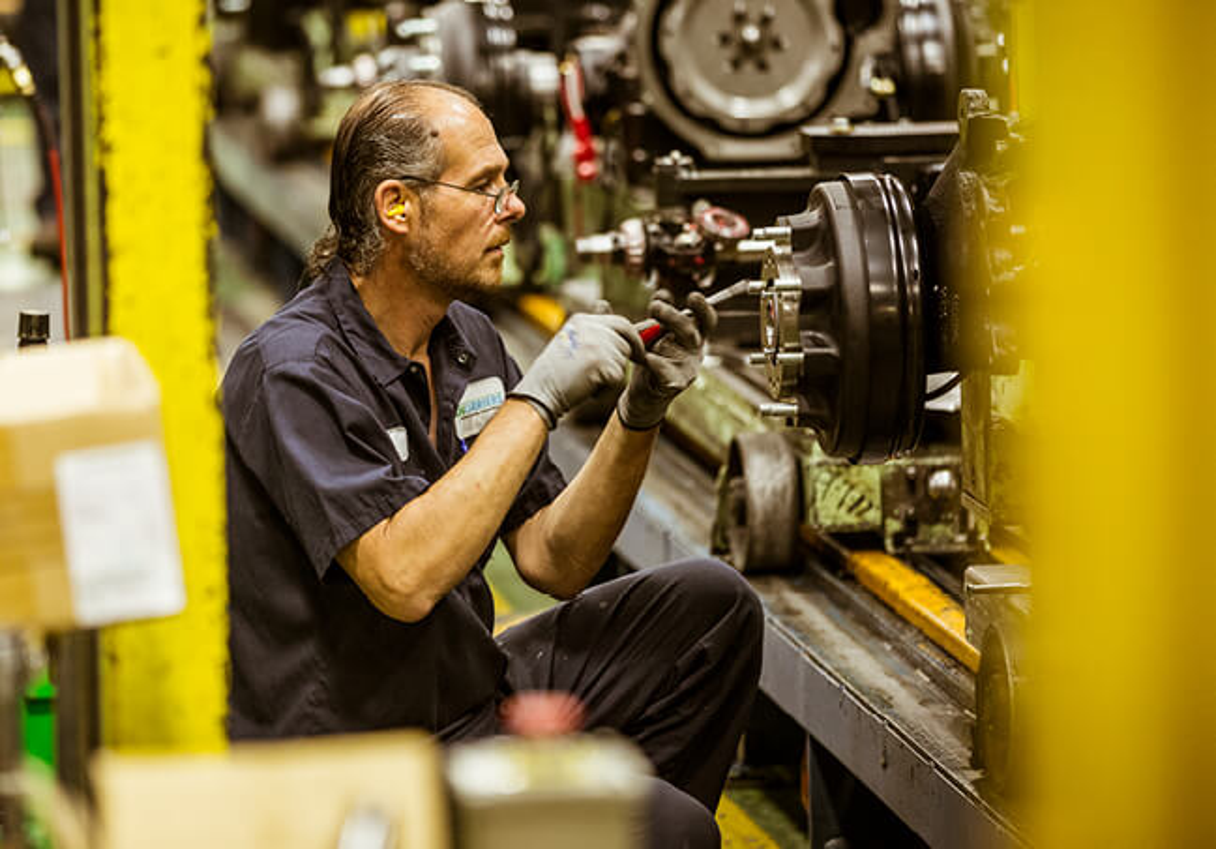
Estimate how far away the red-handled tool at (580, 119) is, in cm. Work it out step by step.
Edge pixels: (567, 53), (590, 181)
Actual size across the line of sight ~ 25.5 cm
Size in the image = sqrt((590 - 567)**2 + (181 - 53)**2) = 130 px
Focal length ~ 3570 px
Distance = focal length * actual size / size in the image = 3570 * 25.5 / 130 = 700.3 cm
